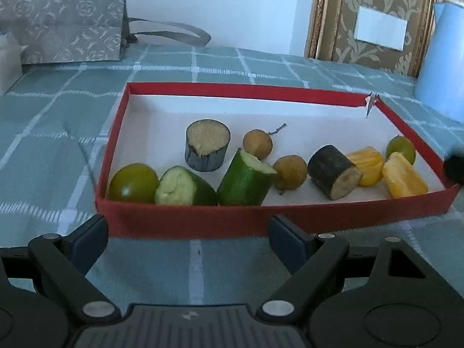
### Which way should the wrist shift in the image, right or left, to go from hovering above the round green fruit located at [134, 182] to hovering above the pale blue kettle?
right

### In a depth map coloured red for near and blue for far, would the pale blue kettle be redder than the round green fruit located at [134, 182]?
no

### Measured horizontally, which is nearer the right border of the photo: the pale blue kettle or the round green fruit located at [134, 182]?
the pale blue kettle

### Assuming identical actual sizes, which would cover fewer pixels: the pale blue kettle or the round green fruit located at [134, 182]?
the pale blue kettle

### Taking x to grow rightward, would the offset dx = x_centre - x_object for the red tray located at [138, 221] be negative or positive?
positive

